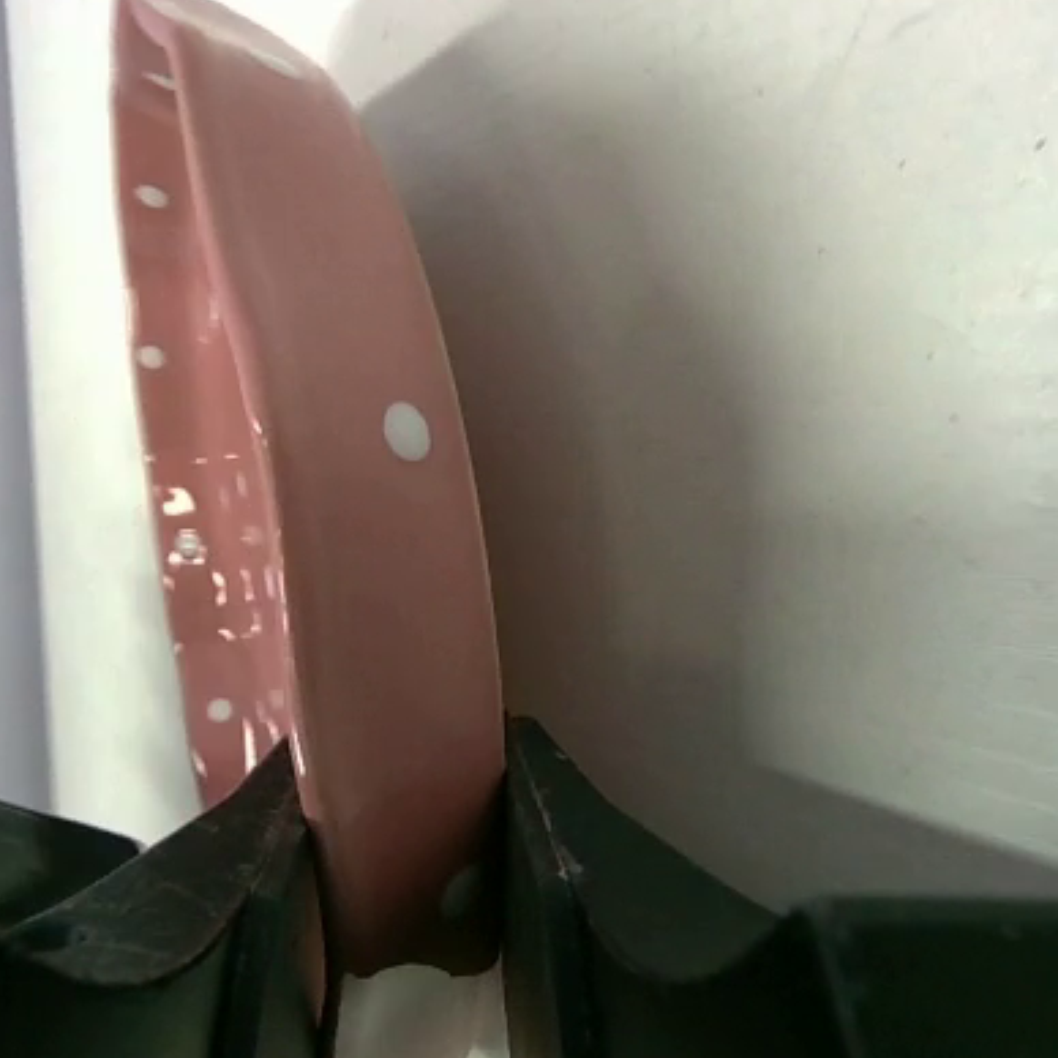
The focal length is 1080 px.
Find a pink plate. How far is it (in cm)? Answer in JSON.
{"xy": [306, 454], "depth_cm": 10.7}
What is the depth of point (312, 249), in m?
0.116
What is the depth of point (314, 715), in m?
0.107
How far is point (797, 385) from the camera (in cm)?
12.1
